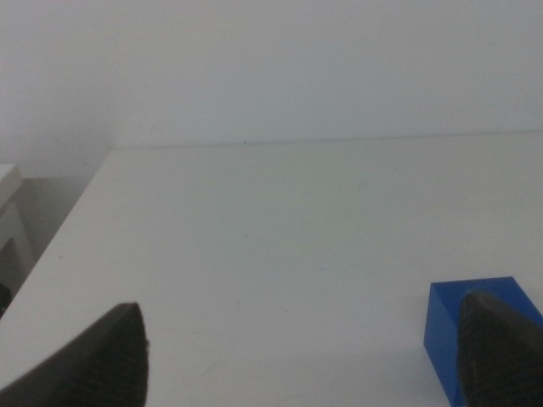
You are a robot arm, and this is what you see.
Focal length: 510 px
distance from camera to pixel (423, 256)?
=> ~0.413 metres.
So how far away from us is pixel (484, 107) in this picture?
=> ~0.606 metres.
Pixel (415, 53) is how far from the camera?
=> ~0.575 metres.
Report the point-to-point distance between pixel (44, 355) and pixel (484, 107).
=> ~0.527 metres.
